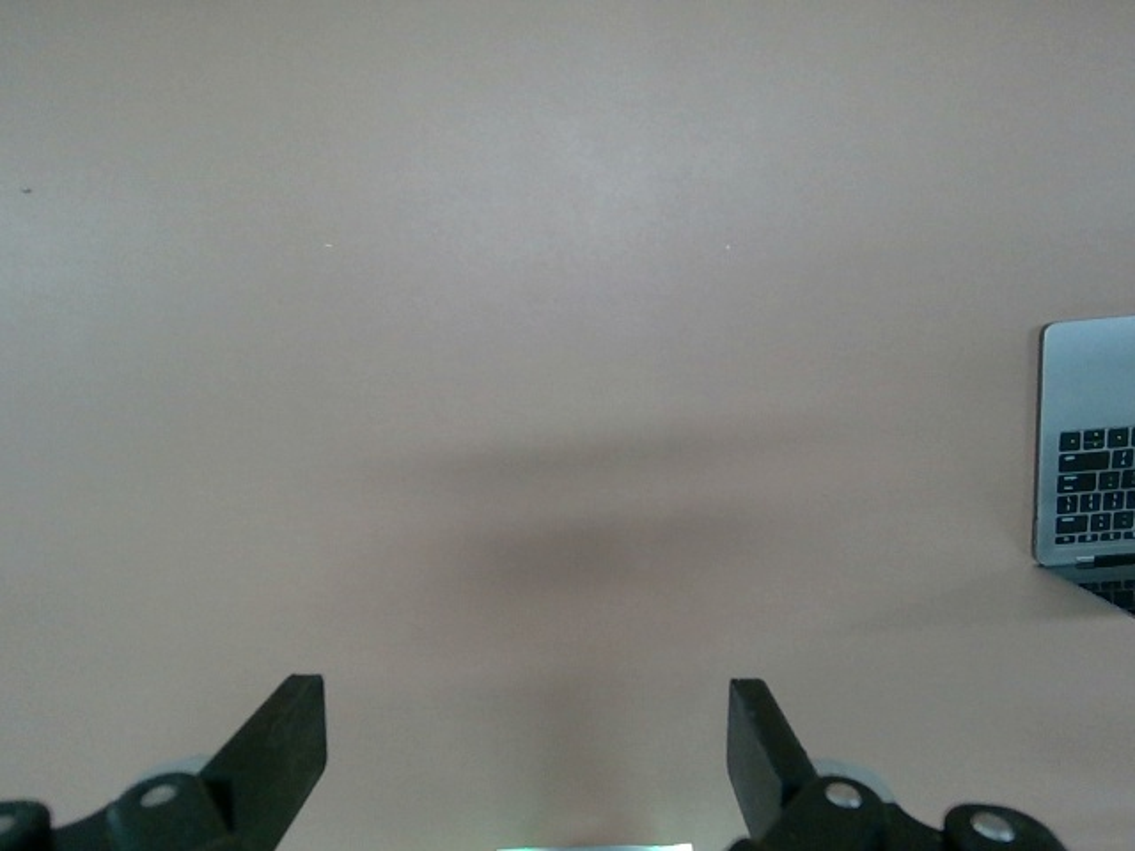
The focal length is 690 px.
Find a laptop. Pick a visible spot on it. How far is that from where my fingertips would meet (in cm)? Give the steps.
Where the fingertips would meet: at (529, 693), depth: about 16.4 cm
Laptop: at (1086, 408), depth: about 56.4 cm
Forward = object depth - fingertip depth = 56.4 - 16.4 = 40.0 cm
Right of the fingertips: about 43.6 cm
Down from the fingertips: about -8.3 cm
Straight-line distance = sqrt(forward^2 + right^2 + down^2) = sqrt(40.0^2 + 43.6^2 + (-8.3)^2) = 59.7 cm
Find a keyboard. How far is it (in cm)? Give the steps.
Position in the image: (1096, 456)
Edges: (1094, 429), (1094, 541)
Apparent span = 541 - 429 = 112 px
Real span: about 9.9 cm
Depth = focal length * real span / apparent span = 690 * 9.9 / 112 = 61.0 cm
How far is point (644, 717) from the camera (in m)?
0.643
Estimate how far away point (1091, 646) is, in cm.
61.0
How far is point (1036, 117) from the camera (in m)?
0.527
